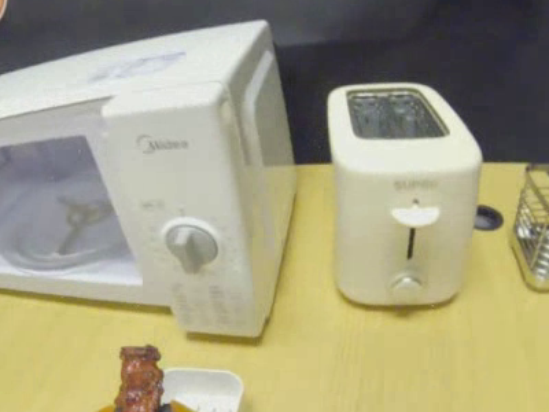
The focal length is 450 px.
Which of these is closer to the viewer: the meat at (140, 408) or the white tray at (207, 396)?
the meat
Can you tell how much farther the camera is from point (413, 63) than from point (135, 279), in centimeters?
25.1cm
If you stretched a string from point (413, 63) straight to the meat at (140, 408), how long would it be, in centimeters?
68.3cm
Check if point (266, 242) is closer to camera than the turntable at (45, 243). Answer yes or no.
yes
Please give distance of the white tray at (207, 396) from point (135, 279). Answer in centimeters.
15.8cm
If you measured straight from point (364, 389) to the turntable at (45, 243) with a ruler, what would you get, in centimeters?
40.2cm
